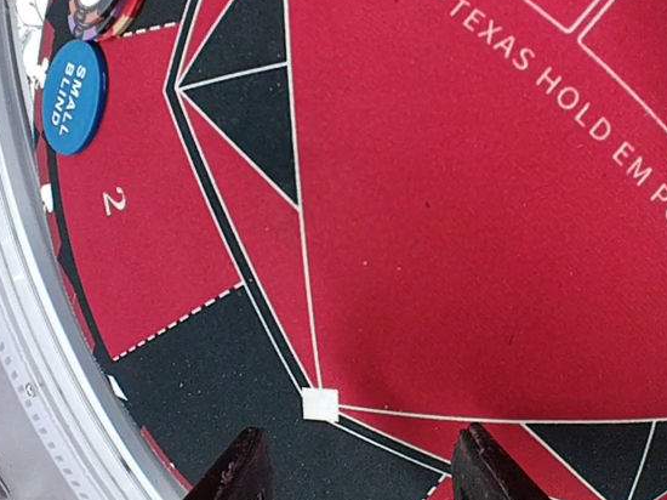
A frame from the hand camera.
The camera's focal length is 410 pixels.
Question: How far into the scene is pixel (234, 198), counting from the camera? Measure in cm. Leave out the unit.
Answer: 12.0

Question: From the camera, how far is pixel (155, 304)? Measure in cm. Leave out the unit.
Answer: 14.2

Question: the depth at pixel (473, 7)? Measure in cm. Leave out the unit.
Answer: 8.3

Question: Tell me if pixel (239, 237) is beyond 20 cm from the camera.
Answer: no

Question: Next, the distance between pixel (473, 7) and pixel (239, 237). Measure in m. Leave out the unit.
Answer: 0.090

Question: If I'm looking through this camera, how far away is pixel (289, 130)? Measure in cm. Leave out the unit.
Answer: 10.8

